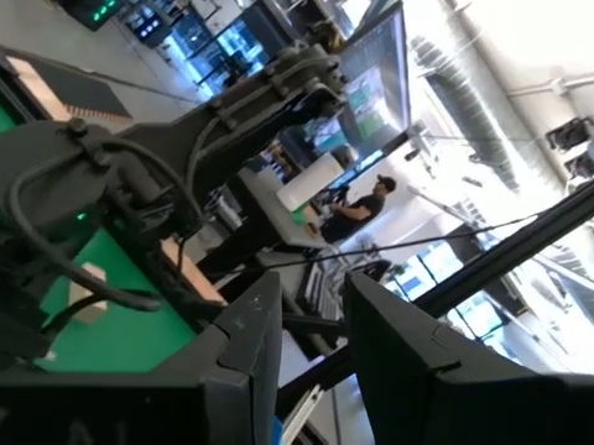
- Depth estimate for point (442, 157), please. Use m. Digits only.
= 4.53
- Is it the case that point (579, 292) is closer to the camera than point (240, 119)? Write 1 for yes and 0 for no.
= 0
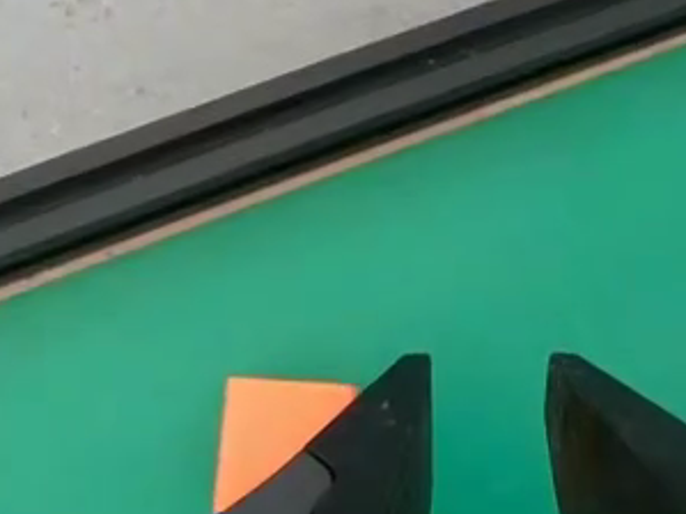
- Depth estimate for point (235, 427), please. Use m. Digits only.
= 0.17
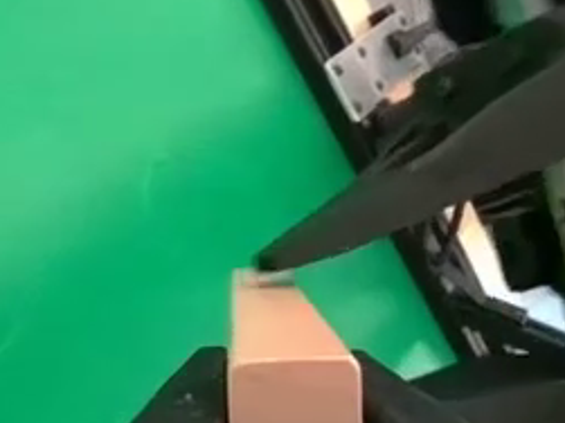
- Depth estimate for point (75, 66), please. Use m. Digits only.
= 0.38
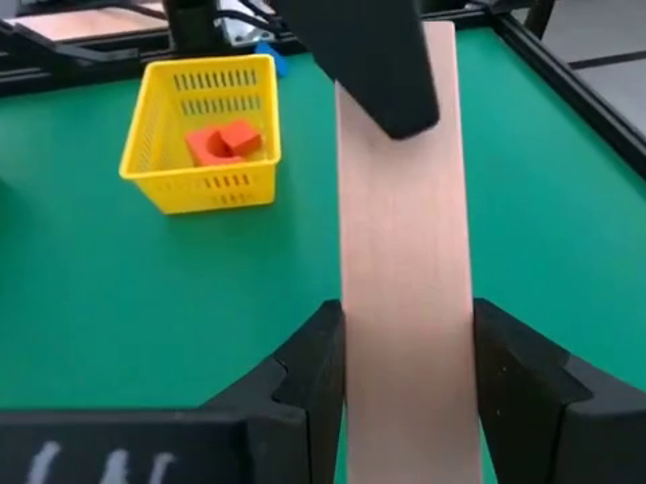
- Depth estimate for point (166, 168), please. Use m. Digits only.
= 0.38
